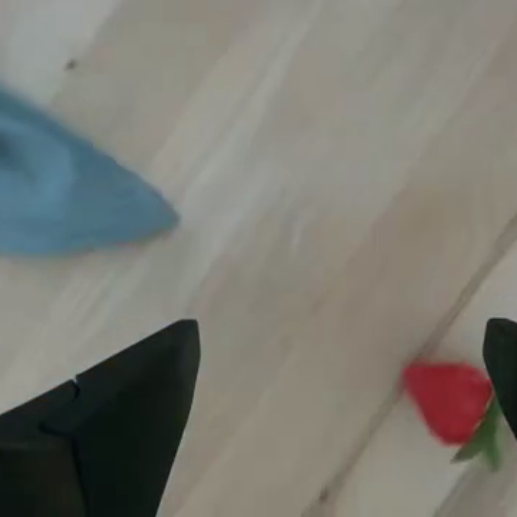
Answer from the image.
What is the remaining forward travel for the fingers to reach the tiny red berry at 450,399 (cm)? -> About 5.3 cm
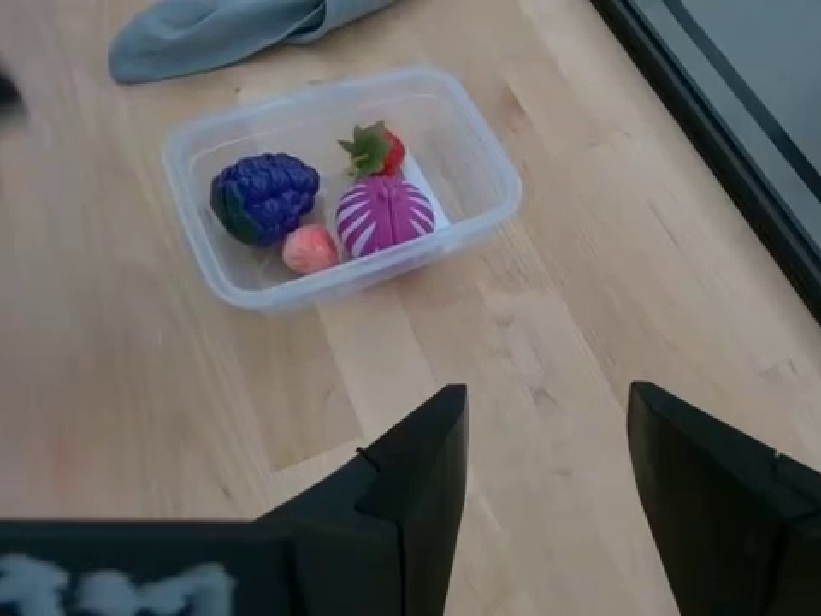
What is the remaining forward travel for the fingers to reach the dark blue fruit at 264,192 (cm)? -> About 20.3 cm
